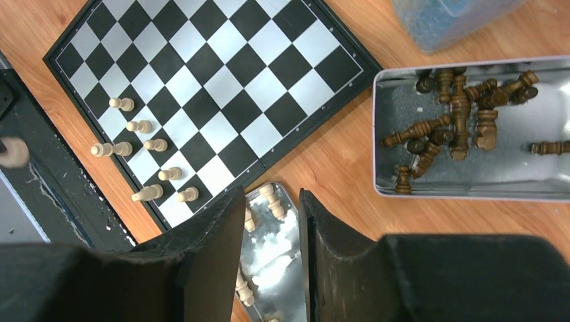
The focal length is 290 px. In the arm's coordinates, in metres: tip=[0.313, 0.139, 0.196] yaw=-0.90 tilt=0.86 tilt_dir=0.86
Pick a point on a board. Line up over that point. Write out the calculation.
Board: at (238, 70)
Where the gripper would land: (313, 169)
Error right in the picture ~ -0.080 m
Error up in the picture ~ 0.111 m
Picture right, in the arm's axes = (cos(yaw), sin(yaw)) = (cos(-0.90), sin(-0.90)) = (0.622, -0.783)
Picture up, in the arm's axes = (-sin(yaw), cos(yaw)) = (0.783, 0.622)
Move = error right * picture right + error up * picture up = -0.080 * (0.622, -0.783) + 0.111 * (0.783, 0.622) = (0.037, 0.132) m
Goal = tip + move = (0.313, 0.139) + (0.037, 0.132) = (0.350, 0.271) m
Length of the move = sqrt(0.037**2 + 0.132**2) = 0.137 m
Lined up before the move (within 0.02 m)? 0.137 >= 0.02, so no
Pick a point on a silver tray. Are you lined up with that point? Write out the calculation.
Silver tray: at (501, 174)
Where the gripper would land: (313, 169)
Error right in the picture ~ 0.186 m
Error up in the picture ~ -0.002 m
Picture right, in the arm's axes = (cos(yaw), sin(yaw)) = (cos(-0.90), sin(-0.90)) = (0.622, -0.783)
Picture up, in the arm's axes = (-sin(yaw), cos(yaw)) = (0.783, 0.622)
Move = error right * picture right + error up * picture up = 0.186 * (0.622, -0.783) + (-0.002) * (0.783, 0.622) = (0.114, -0.147) m
Goal = tip + move = (0.313, 0.139) + (0.114, -0.147) = (0.427, -0.008) m
Length of the move = sqrt(0.114**2 + (-0.147)**2) = 0.186 m
Lined up (within 0.02 m)? 0.186 >= 0.02, so no
